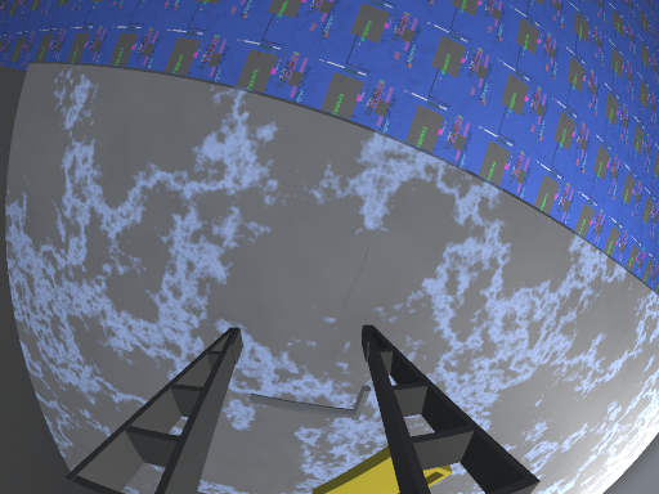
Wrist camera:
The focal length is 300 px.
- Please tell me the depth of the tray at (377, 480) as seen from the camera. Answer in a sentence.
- The depth of the tray at (377, 480) is 207 millimetres.
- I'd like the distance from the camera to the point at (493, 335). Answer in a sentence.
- The scene depth at the point at (493, 335) is 170 millimetres.
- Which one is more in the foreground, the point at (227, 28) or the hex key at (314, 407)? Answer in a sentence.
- Looking at the point at (227, 28) and the hex key at (314, 407), the camera sits closer to the hex key at (314, 407).
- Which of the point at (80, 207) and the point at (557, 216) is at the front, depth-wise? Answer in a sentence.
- Looking at the point at (80, 207) and the point at (557, 216), what sits nearer the lens is the point at (80, 207).
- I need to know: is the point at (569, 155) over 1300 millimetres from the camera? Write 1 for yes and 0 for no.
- 0
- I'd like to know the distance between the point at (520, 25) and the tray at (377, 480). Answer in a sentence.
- In the real scene, the point at (520, 25) and the tray at (377, 480) are separated by 1269 millimetres, point to point.
